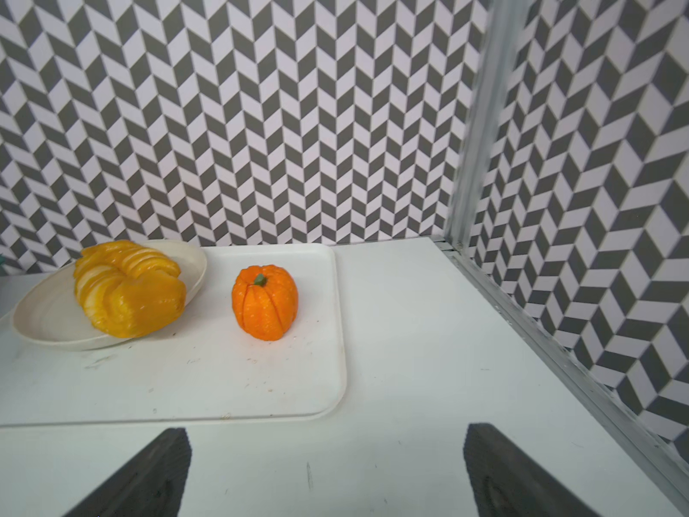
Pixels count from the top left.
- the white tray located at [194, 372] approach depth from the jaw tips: 5.4in
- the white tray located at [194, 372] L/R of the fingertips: left
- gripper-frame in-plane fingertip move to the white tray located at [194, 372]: left by 4.2in / down by 4.5in
